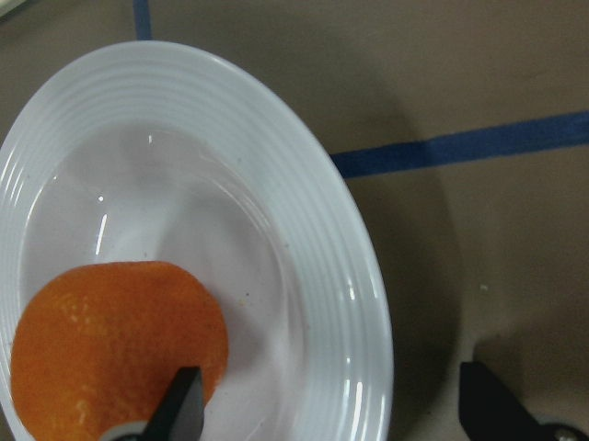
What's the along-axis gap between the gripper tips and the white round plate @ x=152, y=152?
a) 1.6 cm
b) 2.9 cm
b
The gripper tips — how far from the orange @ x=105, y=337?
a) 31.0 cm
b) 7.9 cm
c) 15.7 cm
b
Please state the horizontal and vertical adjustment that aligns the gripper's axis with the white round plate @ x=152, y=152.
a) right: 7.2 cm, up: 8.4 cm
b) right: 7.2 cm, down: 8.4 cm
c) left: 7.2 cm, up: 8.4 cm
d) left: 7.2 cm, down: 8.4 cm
c
